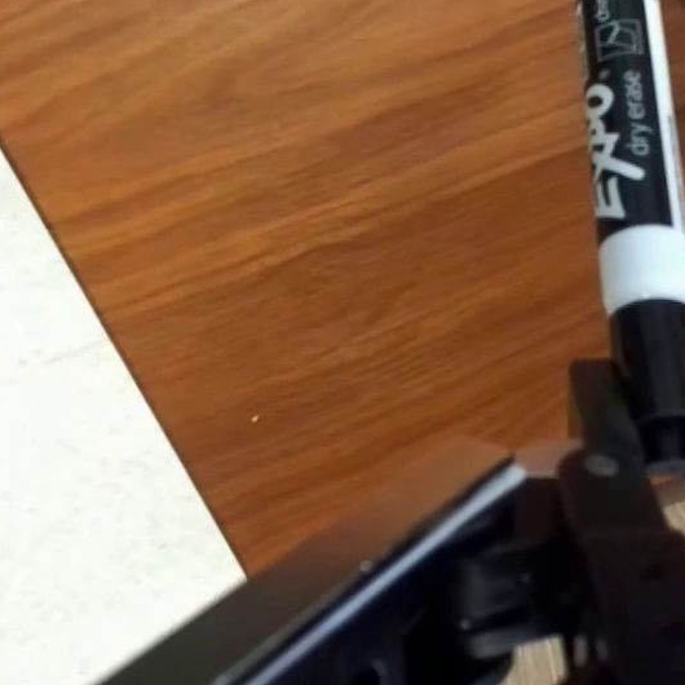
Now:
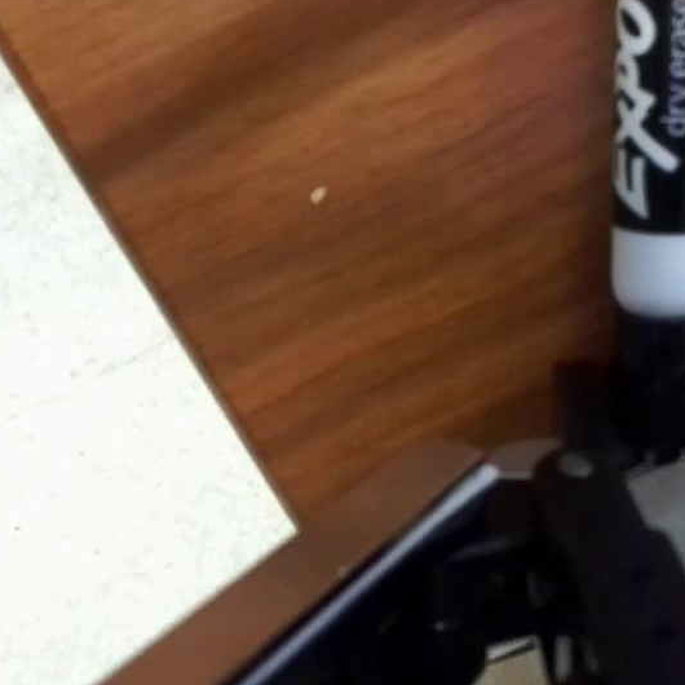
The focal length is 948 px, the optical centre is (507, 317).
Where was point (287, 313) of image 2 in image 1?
[241, 460]
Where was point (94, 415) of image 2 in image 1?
[38, 397]
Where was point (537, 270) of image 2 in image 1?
[355, 448]
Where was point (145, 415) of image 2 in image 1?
[82, 399]
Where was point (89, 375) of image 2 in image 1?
[35, 364]
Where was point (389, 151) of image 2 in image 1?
[291, 397]
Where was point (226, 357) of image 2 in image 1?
[211, 478]
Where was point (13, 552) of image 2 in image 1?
out of view
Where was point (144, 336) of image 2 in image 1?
[85, 334]
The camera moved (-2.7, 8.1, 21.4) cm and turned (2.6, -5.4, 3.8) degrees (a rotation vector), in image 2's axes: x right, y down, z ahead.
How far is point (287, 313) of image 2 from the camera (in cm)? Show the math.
In image 1: (241, 460)
Lens distortion: small
Without the rotation = (241, 460) rotated by (-2.6, 5.4, -3.8) degrees = (345, 515)
Parallax in y = 515 - 313 = 202 px
Pixels from centre = 515 - 317 = 198 px
Depth = (focal length * move down - pixels from centre * move ahead) / parallax = (948 * 8.1 - 198 * 21.4) / 202 = (7678.8 - 4237.2) / 202 = 3441.6 / 202 = 17.0 cm
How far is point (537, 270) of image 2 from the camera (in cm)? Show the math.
In image 1: (355, 448)
Lens distortion: small
Without the rotation = (355, 448) rotated by (-2.6, 5.4, -3.8) degrees = (455, 497)
Parallax in y = 497 - 270 = 227 px
Pixels from centre = 497 - 317 = 180 px
Depth = (focal length * move down - pixels from centre * move ahead) / parallax = (948 * 8.1 - 180 * 21.4) / 227 = (7678.8 - 3852) / 227 = 3826.8 / 227 = 16.9 cm
